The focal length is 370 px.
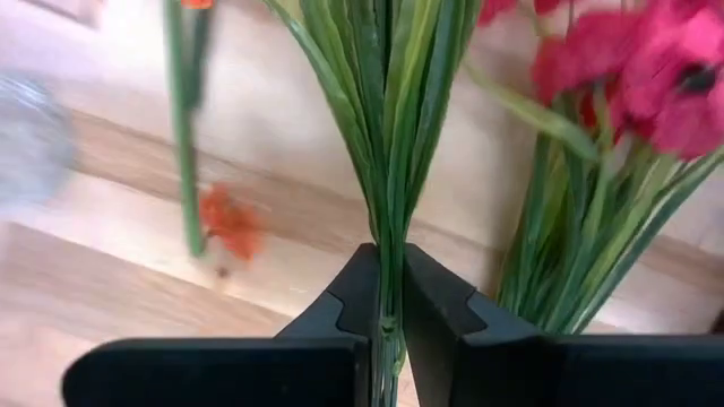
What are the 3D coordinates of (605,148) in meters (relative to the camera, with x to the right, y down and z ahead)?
(0.084, -0.018, 0.126)

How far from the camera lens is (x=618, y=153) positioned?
0.127 metres

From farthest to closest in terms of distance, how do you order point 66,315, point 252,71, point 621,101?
point 66,315, point 252,71, point 621,101

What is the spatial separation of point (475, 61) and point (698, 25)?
0.063 metres

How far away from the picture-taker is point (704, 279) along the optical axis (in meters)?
0.151

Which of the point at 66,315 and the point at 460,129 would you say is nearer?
the point at 460,129

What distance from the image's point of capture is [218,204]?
0.505 ft

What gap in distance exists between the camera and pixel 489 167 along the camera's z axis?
0.147 meters

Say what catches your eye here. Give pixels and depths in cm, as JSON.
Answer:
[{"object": "loose orange petal", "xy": [230, 221], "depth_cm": 15.5}]

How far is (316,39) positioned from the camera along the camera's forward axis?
0.096 meters

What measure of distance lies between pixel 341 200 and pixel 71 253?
12.3cm

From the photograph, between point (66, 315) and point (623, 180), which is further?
point (66, 315)

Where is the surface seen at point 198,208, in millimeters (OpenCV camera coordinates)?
(-68, 3, 155)

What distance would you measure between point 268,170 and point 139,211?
0.195 feet

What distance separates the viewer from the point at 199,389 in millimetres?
36

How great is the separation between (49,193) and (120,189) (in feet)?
0.106

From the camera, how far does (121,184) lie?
0.507ft

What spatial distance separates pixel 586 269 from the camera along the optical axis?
0.457 feet
